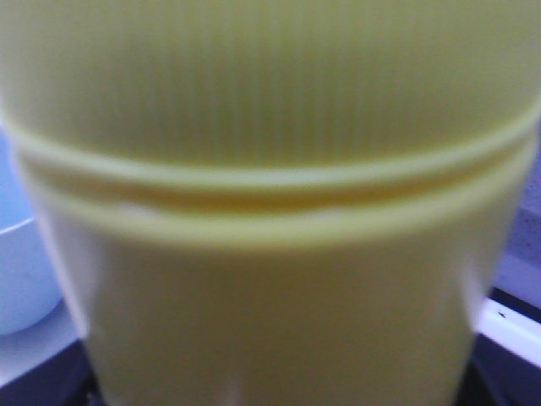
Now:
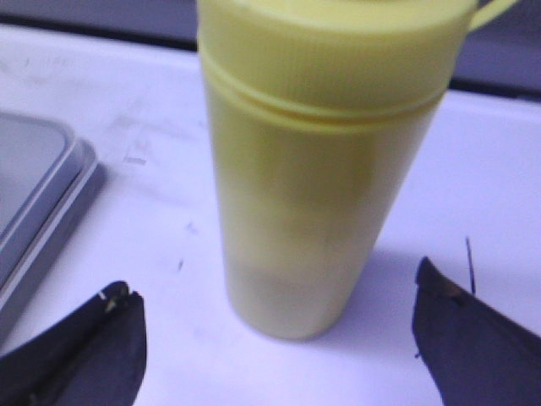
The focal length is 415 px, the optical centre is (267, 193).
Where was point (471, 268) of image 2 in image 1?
out of view
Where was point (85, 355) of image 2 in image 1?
on the gripper
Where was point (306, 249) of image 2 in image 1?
out of view
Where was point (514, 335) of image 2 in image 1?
on the gripper
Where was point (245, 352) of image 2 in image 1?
out of view
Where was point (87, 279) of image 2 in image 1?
out of view
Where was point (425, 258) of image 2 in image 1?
out of view
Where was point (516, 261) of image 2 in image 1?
out of view
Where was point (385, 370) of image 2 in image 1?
out of view
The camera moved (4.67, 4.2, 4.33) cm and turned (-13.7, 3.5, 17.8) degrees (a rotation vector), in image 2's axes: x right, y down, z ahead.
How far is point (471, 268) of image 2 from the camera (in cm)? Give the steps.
Match in image 1: out of view, so can't triangulate
Depth ≈ 23.3 cm
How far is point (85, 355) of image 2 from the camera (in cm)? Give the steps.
Match in image 1: it moves with the camera, so can't triangulate
Depth ≈ 8.5 cm
